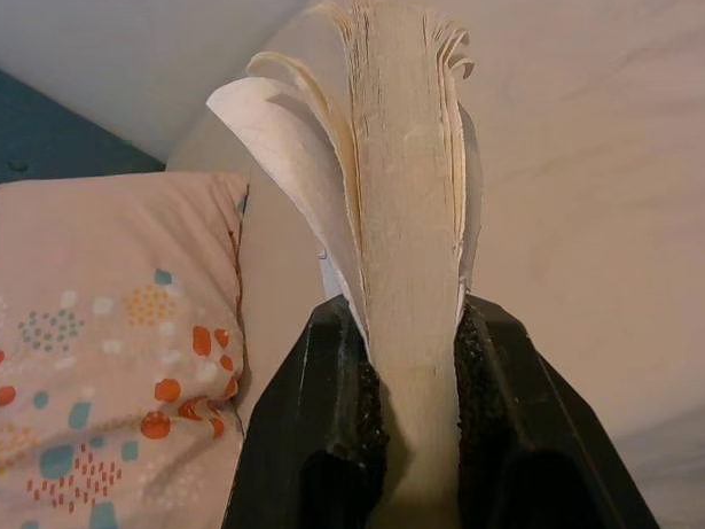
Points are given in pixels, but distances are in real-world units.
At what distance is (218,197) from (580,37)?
1.691 feet

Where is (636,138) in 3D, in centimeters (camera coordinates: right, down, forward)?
(20.8, -9.2, 34.2)

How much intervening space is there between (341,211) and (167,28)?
0.940 m

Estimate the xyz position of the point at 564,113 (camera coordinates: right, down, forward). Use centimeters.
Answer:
(17.7, -12.6, 39.1)

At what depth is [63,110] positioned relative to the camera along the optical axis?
0.922 m

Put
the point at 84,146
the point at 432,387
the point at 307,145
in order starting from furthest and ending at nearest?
the point at 84,146 > the point at 307,145 > the point at 432,387

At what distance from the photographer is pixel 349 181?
0.092 metres

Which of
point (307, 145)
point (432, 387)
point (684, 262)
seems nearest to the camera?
point (432, 387)

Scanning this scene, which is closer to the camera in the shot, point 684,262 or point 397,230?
point 397,230

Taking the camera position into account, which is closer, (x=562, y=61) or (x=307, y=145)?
(x=307, y=145)

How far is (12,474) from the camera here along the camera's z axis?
415 mm

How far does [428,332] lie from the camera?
0.254 feet

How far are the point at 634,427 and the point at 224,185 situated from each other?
62.5 centimetres

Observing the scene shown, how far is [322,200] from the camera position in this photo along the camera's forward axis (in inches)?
3.68

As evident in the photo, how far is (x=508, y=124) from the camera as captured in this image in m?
0.425

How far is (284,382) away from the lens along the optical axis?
0.222 feet

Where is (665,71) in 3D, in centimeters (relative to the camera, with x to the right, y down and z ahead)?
(23.1, -14.2, 34.6)

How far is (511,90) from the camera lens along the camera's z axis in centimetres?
43.9

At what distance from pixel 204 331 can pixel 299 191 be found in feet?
1.617

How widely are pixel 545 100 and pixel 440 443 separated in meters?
0.407

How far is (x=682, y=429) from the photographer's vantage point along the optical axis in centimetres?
27.7

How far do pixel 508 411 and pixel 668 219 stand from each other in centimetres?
31.3
